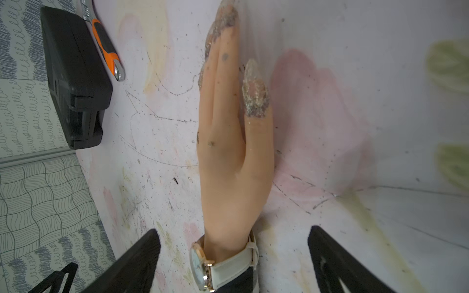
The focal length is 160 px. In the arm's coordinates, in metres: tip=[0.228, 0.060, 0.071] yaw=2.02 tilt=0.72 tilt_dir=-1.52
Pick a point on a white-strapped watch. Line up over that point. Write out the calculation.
White-strapped watch: at (214, 275)
Going straight down, the gripper lands at: (258, 213)
Gap right in the image: about -0.022 m
Gap up in the image: about -0.045 m
Image right, in the arm's axes = (cos(yaw), sin(yaw)) = (cos(2.02), sin(2.02)) = (-0.434, 0.901)
Image up, in the arm's axes = (-sin(yaw), cos(yaw)) = (-0.901, -0.434)
Move = gap right * image right + gap up * image up = -0.022 * (-0.434, 0.901) + (-0.045) * (-0.901, -0.434) = (0.050, 0.000) m
Goal = tip + move = (0.228, 0.060) + (0.050, 0.000) = (0.278, 0.060) m
Distance to move = sqrt(0.050^2 + 0.000^2) = 0.050 m
Lined up before moving (within 0.02 m)? 0.050 >= 0.02, so no
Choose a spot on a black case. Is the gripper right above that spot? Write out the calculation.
Black case: at (80, 87)
Going straight down, the gripper lands at: (258, 213)
Gap right in the image: about -0.343 m
Gap up in the image: about 0.100 m
Image right, in the arm's axes = (cos(yaw), sin(yaw)) = (cos(2.02), sin(2.02)) = (-0.434, 0.901)
Image up, in the arm's axes = (-sin(yaw), cos(yaw)) = (-0.901, -0.434)
Move = gap right * image right + gap up * image up = -0.343 * (-0.434, 0.901) + 0.100 * (-0.901, -0.434) = (0.059, -0.352) m
Goal = tip + move = (0.228, 0.060) + (0.059, -0.352) = (0.287, -0.292) m
Distance to move = sqrt(0.059^2 + (-0.352)^2) = 0.357 m
Lined up (within 0.02 m)? 0.357 >= 0.02, so no
